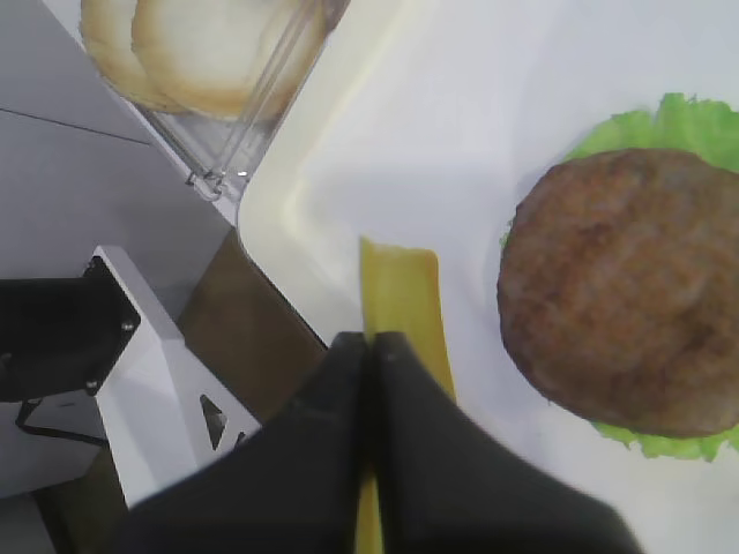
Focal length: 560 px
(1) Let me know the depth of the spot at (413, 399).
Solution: Its depth is about 87 mm.
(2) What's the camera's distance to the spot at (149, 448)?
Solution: I'd say 491 mm.
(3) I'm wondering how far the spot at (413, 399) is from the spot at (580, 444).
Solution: About 163 mm apart.
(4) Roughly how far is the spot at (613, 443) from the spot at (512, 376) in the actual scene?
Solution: They're about 45 mm apart.
